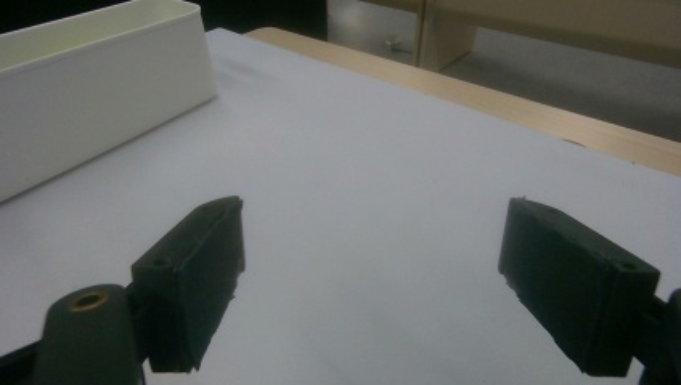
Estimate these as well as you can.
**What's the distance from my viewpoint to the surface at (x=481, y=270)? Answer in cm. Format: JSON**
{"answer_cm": 22.5}

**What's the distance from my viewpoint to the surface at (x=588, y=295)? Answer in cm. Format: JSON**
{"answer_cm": 6.6}

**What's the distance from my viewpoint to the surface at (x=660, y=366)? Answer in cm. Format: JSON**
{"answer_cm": 6.0}

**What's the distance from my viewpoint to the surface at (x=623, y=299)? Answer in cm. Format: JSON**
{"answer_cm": 6.1}

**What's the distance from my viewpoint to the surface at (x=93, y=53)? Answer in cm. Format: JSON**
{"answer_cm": 28.9}

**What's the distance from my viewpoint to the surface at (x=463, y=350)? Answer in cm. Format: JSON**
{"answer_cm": 19.0}

